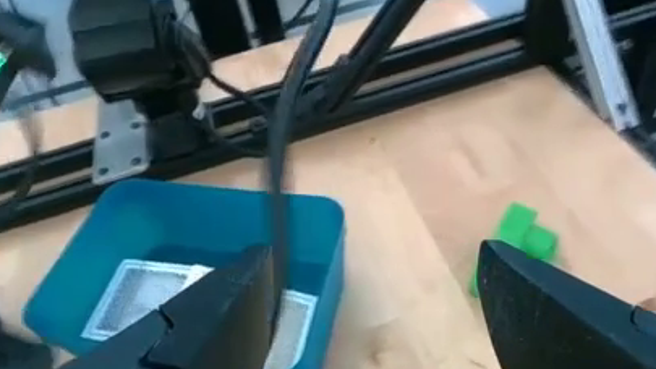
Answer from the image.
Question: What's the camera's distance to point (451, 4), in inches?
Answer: 23.3in

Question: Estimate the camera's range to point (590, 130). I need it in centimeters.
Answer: 44.5cm

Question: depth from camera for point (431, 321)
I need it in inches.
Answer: 13.8in

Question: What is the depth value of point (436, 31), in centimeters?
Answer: 56.0cm

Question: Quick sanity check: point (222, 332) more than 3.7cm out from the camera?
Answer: yes

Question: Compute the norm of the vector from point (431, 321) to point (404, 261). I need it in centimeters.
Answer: 5.1cm

